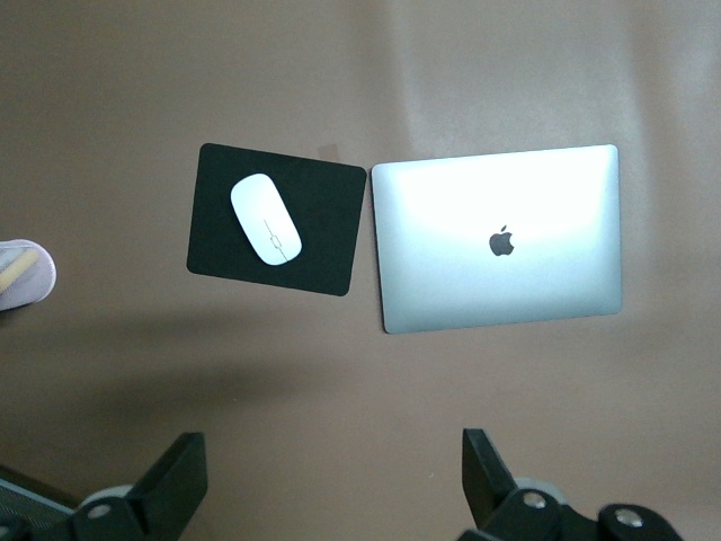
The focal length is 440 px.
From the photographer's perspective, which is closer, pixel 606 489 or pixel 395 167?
pixel 395 167

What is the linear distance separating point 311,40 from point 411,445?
1.718ft

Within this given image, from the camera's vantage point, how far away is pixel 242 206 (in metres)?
0.516

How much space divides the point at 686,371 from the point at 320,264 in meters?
0.495

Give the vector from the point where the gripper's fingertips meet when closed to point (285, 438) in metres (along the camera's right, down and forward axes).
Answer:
(-0.092, 0.152, 0.406)

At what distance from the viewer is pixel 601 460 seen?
1.891 ft

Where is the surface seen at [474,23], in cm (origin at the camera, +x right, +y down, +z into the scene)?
(13.3, -30.2, 51.8)

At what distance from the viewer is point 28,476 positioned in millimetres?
574

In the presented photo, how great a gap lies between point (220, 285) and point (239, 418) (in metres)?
0.176

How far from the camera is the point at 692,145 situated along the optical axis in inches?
21.01

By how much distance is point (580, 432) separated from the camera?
57.2 cm

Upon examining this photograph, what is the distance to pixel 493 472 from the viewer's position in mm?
118

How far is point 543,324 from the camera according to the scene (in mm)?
556

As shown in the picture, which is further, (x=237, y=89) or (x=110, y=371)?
(x=110, y=371)

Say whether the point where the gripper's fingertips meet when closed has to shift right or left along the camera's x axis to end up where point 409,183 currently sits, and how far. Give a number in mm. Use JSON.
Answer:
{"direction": "right", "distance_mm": 66}

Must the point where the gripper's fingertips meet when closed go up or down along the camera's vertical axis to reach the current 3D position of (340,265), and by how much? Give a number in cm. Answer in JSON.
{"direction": "up", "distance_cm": 7.5}

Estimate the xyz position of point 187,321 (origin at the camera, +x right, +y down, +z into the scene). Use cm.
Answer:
(-22.4, 5.9, 55.4)

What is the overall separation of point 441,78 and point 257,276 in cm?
33.0

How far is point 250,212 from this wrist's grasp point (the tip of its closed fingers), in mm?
396

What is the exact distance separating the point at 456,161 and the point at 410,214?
8.5 centimetres

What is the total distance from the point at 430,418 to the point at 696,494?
0.374m

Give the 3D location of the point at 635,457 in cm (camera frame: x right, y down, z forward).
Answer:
(36.2, 24.2, 57.6)

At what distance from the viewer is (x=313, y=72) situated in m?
0.523

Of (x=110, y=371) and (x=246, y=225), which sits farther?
(x=110, y=371)

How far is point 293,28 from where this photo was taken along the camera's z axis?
0.518 meters
